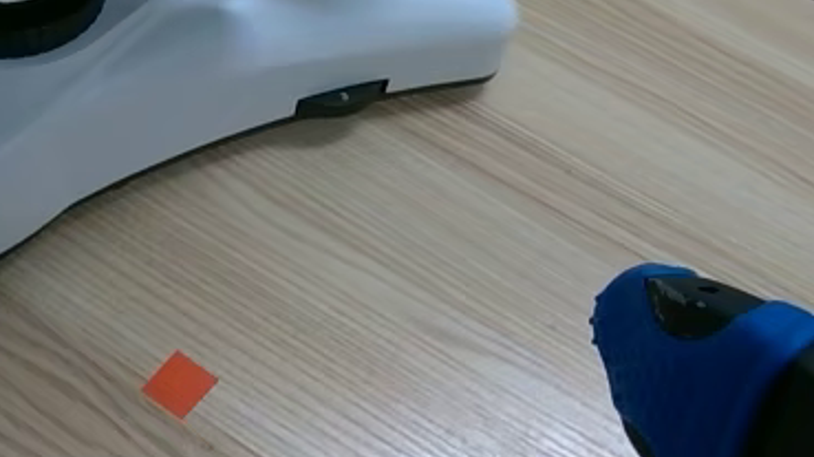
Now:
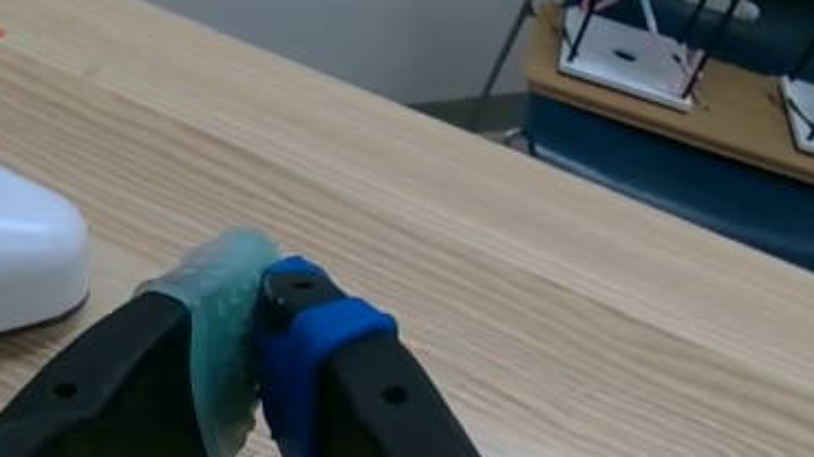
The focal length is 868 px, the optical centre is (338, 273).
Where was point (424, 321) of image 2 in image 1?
[737, 118]
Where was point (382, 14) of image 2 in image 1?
out of view
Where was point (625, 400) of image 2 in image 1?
out of view
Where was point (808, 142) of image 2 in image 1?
out of view
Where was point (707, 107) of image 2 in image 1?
out of view
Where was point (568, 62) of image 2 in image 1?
out of view
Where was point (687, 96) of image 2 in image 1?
out of view
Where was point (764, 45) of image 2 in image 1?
out of view
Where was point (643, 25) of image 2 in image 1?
out of view
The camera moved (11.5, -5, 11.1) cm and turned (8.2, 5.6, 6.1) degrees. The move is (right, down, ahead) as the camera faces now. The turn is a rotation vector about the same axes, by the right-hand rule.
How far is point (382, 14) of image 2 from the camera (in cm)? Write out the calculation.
In image 1: out of view, so can't triangulate
Depth by eye ~ 132.0 cm
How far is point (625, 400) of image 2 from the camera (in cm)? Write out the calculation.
In image 1: out of view, so can't triangulate
Depth by eye ~ 32.5 cm
